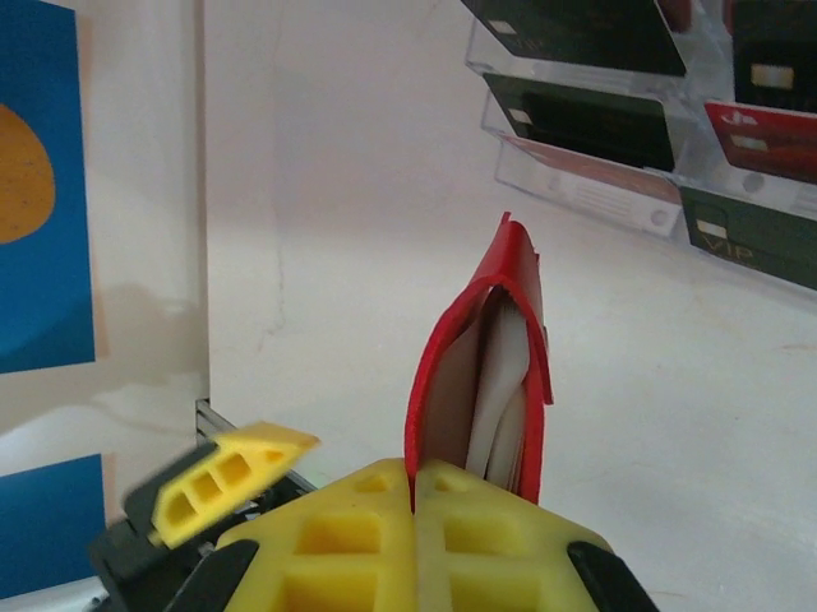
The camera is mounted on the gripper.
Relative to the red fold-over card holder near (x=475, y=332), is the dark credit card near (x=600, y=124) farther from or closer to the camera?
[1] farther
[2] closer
[1] farther
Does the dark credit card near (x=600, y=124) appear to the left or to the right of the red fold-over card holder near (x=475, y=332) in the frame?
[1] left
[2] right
[2] right
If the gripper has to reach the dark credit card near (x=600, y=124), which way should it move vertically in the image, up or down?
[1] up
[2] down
[1] up
